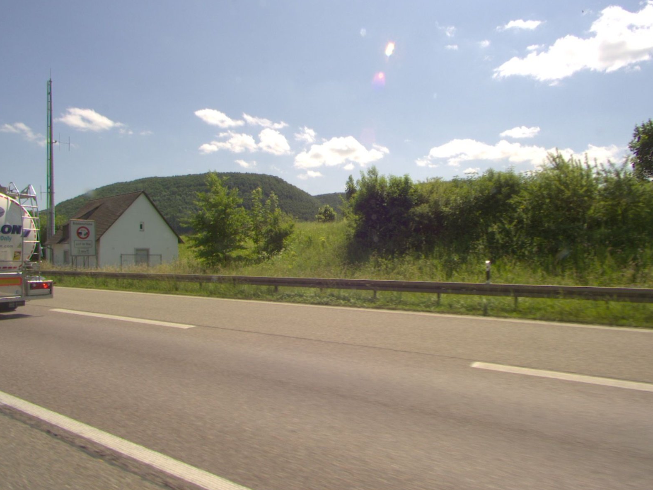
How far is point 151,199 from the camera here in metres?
35.8

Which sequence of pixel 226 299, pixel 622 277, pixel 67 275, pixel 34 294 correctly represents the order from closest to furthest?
pixel 34 294
pixel 622 277
pixel 226 299
pixel 67 275

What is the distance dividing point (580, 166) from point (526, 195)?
2.01 metres

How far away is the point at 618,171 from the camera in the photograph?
1303 cm

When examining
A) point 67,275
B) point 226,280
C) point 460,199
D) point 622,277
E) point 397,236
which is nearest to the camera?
point 622,277

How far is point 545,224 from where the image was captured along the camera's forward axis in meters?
15.5

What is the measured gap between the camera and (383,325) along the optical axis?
8.89 m

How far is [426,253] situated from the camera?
652 inches

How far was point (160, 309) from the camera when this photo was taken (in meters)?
11.8

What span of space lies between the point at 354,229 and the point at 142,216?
22868 millimetres

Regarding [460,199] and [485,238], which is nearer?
[485,238]

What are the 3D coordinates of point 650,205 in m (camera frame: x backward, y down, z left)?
(-13.31, -1.27, -10.86)

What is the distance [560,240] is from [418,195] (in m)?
6.24

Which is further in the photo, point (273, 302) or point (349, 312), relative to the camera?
point (273, 302)

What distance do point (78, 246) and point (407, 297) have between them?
2044 cm

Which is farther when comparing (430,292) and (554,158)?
(554,158)

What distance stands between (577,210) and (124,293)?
58.6 ft

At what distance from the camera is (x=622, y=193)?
1308 centimetres

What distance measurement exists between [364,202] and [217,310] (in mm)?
9721

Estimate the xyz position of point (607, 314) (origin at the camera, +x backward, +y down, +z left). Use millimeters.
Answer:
(-8810, 1492, -6249)

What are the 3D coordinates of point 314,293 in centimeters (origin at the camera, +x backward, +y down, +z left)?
(-1365, 156, 39)

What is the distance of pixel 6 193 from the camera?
10665 mm

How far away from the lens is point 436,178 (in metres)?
18.7
